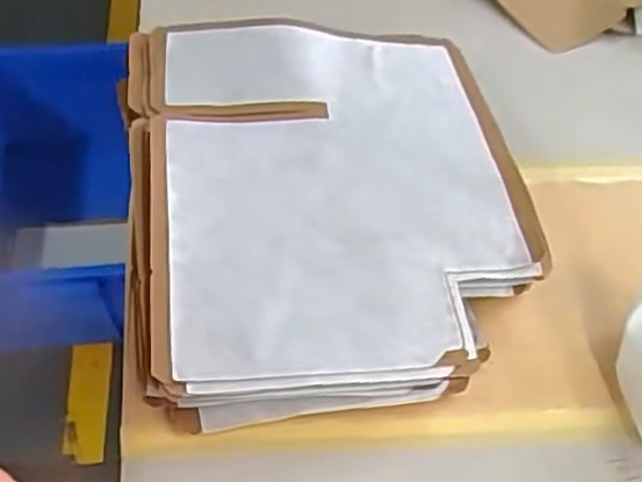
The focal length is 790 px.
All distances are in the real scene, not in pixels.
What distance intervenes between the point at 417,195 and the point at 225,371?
146 mm

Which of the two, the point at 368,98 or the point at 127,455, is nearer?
the point at 127,455

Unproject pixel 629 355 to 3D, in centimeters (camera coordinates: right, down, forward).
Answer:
(15.3, 5.7, 39.3)

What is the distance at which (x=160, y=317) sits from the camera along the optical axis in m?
0.35

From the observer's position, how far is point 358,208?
0.41 metres

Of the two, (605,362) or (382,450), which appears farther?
(605,362)

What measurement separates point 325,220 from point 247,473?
0.438 ft

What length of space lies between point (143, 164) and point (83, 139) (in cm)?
121.8

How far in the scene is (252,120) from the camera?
0.45 metres

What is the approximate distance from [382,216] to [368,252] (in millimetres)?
24

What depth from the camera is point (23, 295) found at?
110.7 cm

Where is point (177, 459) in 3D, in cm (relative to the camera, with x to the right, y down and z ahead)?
(-6.5, 9.8, 34.3)

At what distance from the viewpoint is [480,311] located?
0.41m

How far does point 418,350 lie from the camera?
358 mm

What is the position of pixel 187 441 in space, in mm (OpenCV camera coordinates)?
(-60, 91, 347)

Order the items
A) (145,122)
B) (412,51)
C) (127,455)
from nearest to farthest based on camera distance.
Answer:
(127,455)
(145,122)
(412,51)

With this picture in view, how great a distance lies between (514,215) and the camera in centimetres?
41.2

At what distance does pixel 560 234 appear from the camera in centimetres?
45.3

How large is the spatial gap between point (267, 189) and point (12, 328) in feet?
2.88

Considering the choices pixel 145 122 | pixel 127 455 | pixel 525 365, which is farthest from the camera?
pixel 145 122

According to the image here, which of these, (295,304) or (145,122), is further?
(145,122)

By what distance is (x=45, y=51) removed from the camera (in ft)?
4.46

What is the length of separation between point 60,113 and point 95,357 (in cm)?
54.7
